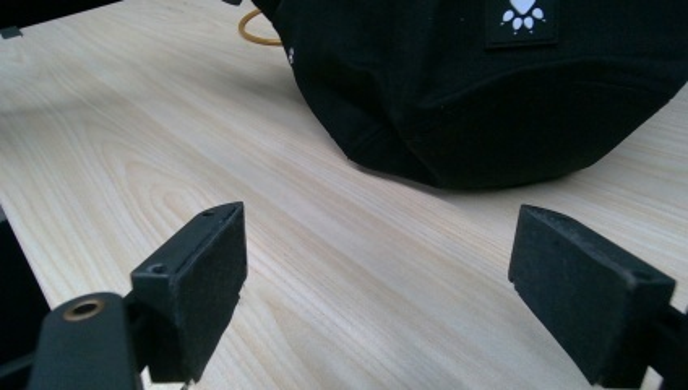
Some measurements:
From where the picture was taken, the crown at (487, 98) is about 141 mm away.
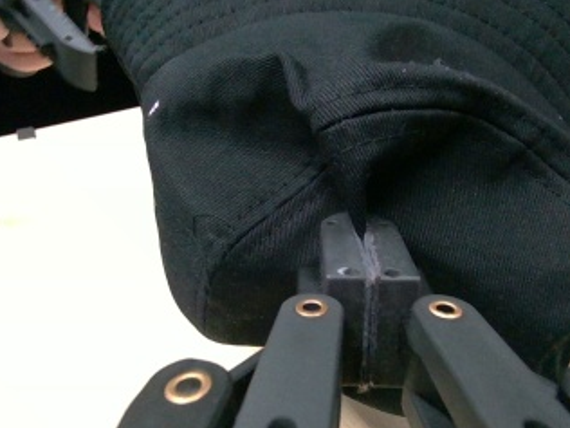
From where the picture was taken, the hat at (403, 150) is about 89 mm away.
